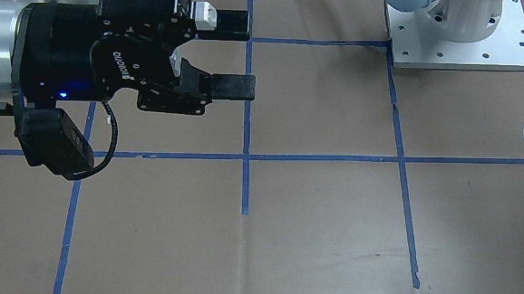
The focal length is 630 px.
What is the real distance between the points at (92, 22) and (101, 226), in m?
0.48
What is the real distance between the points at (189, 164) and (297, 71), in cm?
25.2
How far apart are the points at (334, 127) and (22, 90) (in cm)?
60.2
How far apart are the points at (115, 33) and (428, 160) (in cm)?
62.4
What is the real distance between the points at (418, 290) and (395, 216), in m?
0.12
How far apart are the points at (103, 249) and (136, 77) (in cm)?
43.4
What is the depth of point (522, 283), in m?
0.89
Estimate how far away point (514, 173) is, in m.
0.98
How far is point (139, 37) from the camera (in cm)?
46.9
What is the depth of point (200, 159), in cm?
96.1
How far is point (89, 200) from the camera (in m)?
0.92
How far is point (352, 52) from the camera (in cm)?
108.7
